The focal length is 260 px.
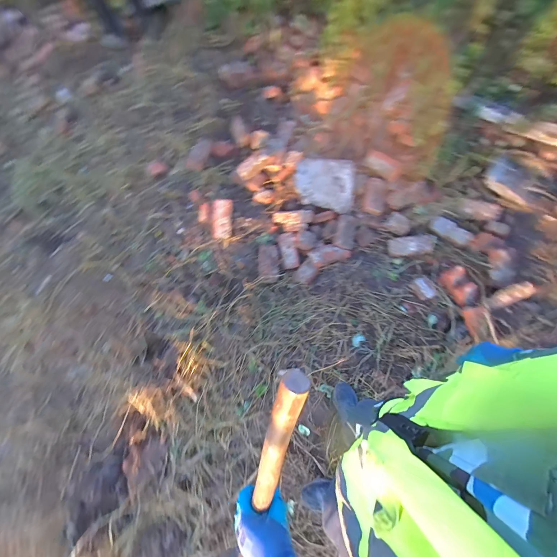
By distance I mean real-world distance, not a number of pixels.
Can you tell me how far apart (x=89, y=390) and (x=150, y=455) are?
0.494 metres

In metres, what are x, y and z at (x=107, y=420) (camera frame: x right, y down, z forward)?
(-0.879, 0.733, 1.335)

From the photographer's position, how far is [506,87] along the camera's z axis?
5.248ft

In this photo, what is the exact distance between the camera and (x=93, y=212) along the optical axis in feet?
5.555

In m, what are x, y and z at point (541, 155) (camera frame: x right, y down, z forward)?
(1.658, -0.776, 1.637)

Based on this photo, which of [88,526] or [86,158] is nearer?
[88,526]

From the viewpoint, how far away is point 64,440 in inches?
50.98

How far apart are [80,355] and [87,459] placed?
1.683ft

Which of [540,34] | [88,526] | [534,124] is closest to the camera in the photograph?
[88,526]

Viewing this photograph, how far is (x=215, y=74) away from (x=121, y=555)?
289.1cm

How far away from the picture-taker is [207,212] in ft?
5.276

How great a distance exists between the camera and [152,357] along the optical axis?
1434 millimetres

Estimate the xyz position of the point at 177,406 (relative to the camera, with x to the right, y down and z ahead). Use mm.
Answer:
(-496, 626, 1272)

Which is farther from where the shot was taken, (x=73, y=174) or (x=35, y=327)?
(x=73, y=174)

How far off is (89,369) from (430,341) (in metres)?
1.927

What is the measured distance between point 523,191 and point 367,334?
1.399m

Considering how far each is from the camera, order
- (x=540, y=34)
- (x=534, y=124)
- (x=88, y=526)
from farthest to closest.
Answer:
(x=534, y=124) > (x=540, y=34) > (x=88, y=526)

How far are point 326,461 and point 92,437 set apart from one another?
45.48 inches

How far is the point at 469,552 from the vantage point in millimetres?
161

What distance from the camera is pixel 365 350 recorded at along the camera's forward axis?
4.404ft

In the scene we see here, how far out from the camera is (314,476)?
1.110 meters

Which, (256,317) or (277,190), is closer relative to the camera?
(256,317)

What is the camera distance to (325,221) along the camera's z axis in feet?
5.676
